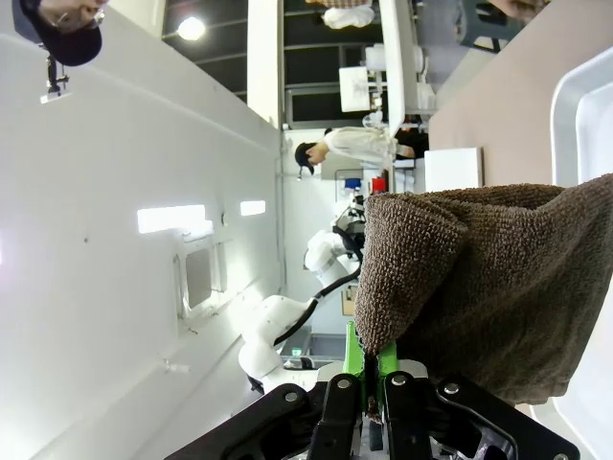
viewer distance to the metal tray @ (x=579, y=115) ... 9.7 in
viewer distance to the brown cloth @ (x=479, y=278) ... 4.5 in
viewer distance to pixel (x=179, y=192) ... 108.9 in
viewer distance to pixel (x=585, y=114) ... 9.3 in
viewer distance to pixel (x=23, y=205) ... 49.8 in
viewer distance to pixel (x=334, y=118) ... 223.0 in
